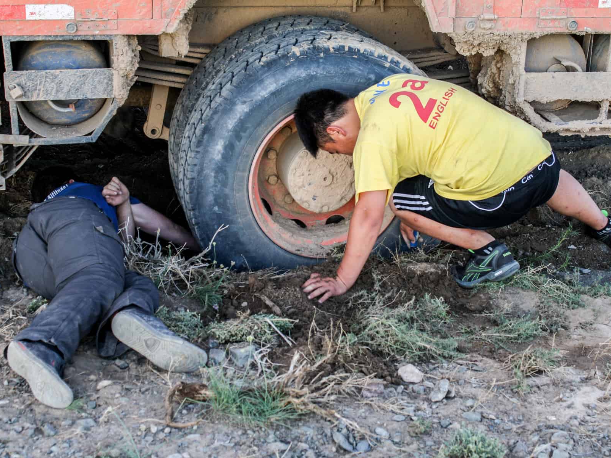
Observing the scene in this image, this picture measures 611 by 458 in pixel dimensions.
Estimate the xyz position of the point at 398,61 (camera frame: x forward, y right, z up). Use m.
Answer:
(3.44, 0.45, 0.81)

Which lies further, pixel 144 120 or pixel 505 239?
pixel 144 120

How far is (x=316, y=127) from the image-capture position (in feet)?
10.5

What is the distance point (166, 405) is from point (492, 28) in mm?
2204

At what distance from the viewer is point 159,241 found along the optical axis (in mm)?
4128

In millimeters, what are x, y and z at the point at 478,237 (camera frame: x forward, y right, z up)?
(3677, 892, -44)

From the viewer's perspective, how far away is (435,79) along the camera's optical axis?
3846mm

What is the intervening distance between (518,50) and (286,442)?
2.16 meters

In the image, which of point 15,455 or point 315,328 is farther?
point 315,328

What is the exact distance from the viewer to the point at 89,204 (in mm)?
3346

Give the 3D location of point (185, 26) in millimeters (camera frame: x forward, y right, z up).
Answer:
(3192, -538, 903)

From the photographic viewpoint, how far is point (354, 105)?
3235 millimetres

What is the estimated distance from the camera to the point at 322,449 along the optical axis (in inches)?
89.6

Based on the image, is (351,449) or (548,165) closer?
(351,449)

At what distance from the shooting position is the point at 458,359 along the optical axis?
2856 mm

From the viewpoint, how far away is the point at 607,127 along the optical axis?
358 cm

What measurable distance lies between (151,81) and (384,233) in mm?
1447

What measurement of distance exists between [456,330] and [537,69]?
137cm

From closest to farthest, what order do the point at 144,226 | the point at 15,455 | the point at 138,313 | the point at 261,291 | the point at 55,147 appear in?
the point at 15,455
the point at 138,313
the point at 261,291
the point at 144,226
the point at 55,147

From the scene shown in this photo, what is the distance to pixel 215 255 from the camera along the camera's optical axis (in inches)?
140

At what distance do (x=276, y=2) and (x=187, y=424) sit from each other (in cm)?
221

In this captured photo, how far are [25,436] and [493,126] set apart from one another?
2.31 m

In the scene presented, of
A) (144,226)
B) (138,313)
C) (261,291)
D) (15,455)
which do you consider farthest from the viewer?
(144,226)
